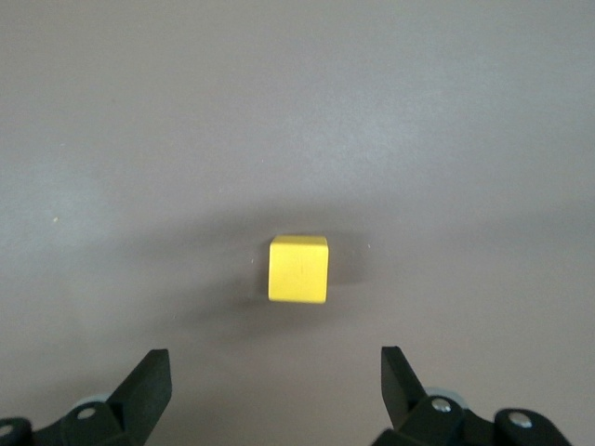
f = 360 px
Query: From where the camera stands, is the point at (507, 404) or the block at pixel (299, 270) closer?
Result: block at pixel (299, 270)
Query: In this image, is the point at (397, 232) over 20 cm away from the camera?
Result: yes
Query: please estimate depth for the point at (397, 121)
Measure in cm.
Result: 33.6
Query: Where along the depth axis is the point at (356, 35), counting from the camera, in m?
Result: 0.327
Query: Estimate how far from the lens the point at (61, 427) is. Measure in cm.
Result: 9.8
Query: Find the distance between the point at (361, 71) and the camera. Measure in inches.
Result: 13.0
